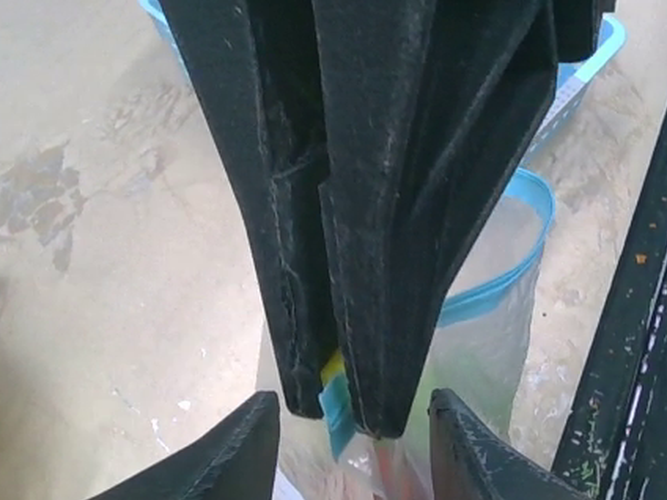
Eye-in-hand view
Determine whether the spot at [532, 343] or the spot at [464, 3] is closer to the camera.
The spot at [464, 3].
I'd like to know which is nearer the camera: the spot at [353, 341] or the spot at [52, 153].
The spot at [353, 341].
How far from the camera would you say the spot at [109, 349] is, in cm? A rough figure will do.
42 centimetres.
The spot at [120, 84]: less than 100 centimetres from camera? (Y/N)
Y.
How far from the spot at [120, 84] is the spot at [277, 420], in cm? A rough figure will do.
47 centimetres.
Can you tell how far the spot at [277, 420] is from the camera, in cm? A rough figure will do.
14 centimetres.
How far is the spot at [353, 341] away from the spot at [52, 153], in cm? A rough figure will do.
48 centimetres.
